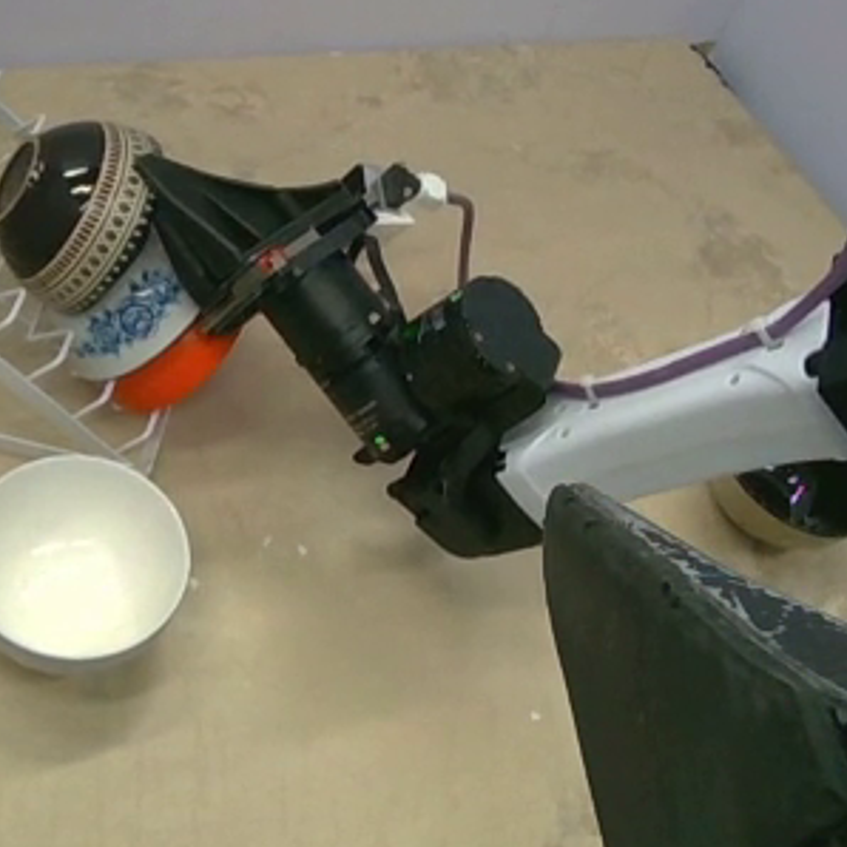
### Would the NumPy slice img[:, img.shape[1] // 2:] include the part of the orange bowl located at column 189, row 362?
No.

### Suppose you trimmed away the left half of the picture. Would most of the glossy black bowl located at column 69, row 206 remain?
No.

